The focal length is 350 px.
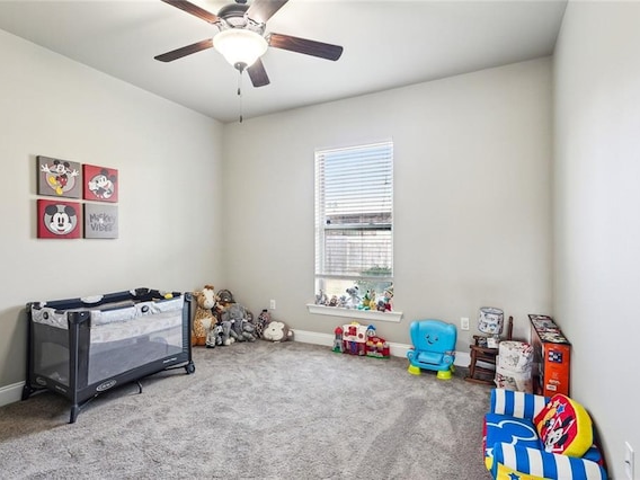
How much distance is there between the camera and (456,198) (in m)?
3.32

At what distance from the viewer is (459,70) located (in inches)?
126

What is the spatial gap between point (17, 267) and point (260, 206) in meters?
2.41

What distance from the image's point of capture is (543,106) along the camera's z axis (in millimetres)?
3004

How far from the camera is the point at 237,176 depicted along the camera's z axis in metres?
4.44

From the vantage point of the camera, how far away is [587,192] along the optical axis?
6.21 ft

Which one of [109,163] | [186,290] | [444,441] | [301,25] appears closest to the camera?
[444,441]

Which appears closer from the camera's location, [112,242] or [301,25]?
[301,25]

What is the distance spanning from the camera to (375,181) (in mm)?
3710

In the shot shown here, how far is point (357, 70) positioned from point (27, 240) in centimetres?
300

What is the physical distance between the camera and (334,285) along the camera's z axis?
4.00 m

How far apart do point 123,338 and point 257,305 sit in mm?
1905

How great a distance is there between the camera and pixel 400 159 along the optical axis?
3544 millimetres

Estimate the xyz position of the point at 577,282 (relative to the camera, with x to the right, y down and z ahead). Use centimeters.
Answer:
(148, 24, 211)

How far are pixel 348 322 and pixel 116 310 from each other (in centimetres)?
227

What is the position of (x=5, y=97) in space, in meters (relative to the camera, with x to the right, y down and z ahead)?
(-2.27, -1.03, 2.45)

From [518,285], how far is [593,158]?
1555 millimetres

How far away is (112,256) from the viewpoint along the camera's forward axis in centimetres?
317

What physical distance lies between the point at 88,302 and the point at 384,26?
310 centimetres

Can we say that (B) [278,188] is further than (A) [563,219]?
Yes

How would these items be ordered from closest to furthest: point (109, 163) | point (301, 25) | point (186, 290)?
1. point (301, 25)
2. point (109, 163)
3. point (186, 290)

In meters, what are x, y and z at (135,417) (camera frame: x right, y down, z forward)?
(-1.22, 1.17, 2.28)
